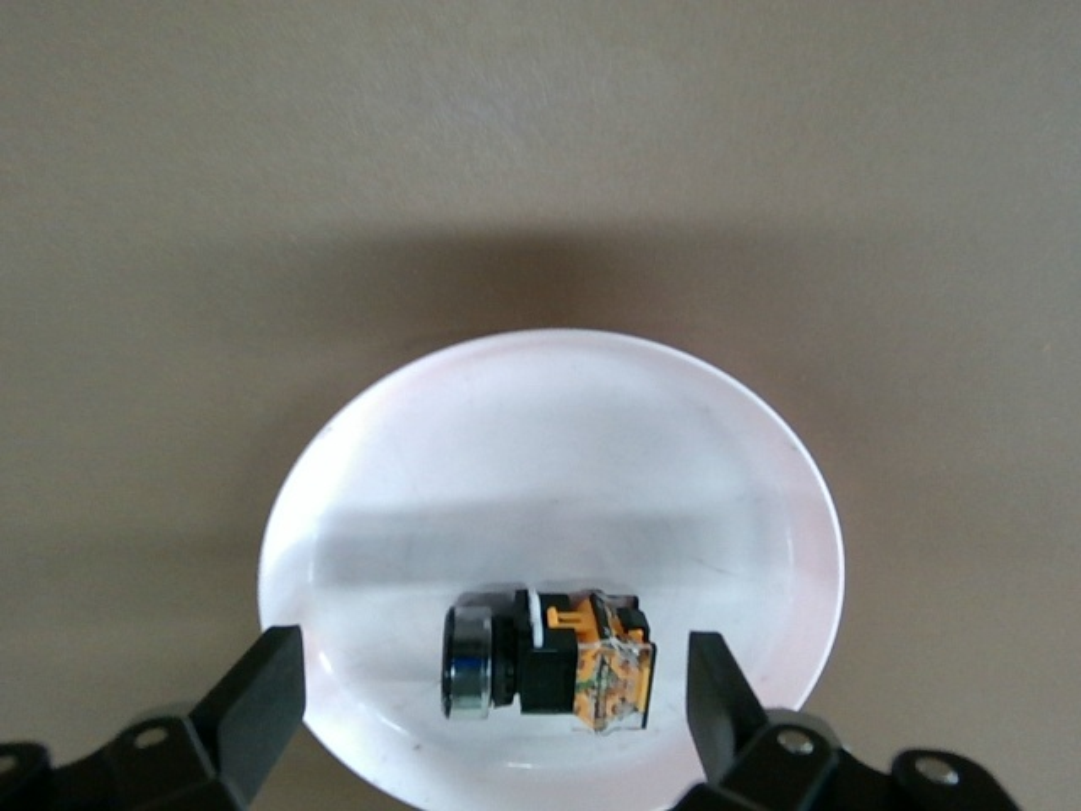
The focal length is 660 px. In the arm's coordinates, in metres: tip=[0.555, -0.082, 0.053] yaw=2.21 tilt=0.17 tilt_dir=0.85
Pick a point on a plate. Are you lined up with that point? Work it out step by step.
Plate: pixel (543, 446)
Spot straight below the gripper: (504, 539)
Error right in the picture ≈ 0.014 m
Error up in the picture ≈ 0.033 m
Picture right, in the arm's axes = (cos(yaw), sin(yaw)) = (cos(2.21), sin(2.21)) = (-0.597, 0.803)
Picture up, in the arm's axes = (-sin(yaw), cos(yaw)) = (-0.803, -0.597)
Move = error right × picture right + error up × picture up = 0.014 × (-0.597, 0.803) + 0.033 × (-0.803, -0.597) = (-0.035, -0.008) m
Target = tip + move = (0.555, -0.082) + (-0.035, -0.008) = (0.520, -0.090) m
Distance to move = √((-0.035)² + (-0.008)²) = 0.036 m
Lined up (within 0.02 m)? 0.036 ≥ 0.02, so no
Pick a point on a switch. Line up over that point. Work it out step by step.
Switch: pixel (549, 656)
Spot straight below the gripper: (504, 539)
Error right in the picture ≈ 0.014 m
Error up in the picture ≈ -0.025 m
Picture right, in the arm's axes = (cos(yaw), sin(yaw)) = (cos(2.21), sin(2.21)) = (-0.597, 0.803)
Picture up, in the arm's axes = (-sin(yaw), cos(yaw)) = (-0.803, -0.597)
Move = error right × picture right + error up × picture up = 0.014 × (-0.597, 0.803) + (-0.025) × (-0.803, -0.597) = (0.012, 0.026) m
Target = tip + move = (0.555, -0.082) + (0.012, 0.026) = (0.567, -0.056) m
Distance to move = √(0.012² + 0.026²) = 0.029 m
Lined up already (within 0.02 m)? 0.029 ≥ 0.02, so no
